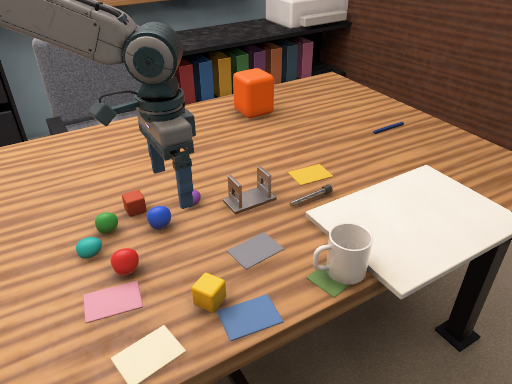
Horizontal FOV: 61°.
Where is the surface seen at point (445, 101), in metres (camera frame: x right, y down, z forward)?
(1.119, -0.534, 2.560)

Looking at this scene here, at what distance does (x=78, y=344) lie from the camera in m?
0.806

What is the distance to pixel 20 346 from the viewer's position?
80.3 cm

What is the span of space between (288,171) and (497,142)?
1617 mm

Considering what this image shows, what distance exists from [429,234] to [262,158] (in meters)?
0.558

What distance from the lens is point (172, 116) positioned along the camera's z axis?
2.025 feet

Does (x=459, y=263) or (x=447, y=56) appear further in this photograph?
(x=447, y=56)

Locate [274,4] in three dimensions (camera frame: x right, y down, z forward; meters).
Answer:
(0.125, -1.266, 2.928)

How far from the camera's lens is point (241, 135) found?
4.931 feet

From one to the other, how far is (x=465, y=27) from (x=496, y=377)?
68.52 inches

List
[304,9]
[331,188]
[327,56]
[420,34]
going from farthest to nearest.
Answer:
[327,56], [304,9], [420,34], [331,188]

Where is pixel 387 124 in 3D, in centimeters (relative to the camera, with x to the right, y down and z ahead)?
(47.6, -24.4, 156.8)

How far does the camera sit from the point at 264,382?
5.084 ft

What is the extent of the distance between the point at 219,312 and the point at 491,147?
1085 millimetres

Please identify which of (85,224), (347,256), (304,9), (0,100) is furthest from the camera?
(304,9)

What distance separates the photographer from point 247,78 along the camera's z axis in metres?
1.541

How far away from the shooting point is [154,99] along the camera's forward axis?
0.600m

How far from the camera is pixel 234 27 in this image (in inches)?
115.28

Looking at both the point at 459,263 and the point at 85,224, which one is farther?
the point at 85,224

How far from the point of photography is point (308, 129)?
5.048ft

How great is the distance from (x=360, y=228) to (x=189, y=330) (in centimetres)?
40.8

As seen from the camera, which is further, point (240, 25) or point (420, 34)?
point (240, 25)

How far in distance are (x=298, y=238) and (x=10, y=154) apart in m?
0.990
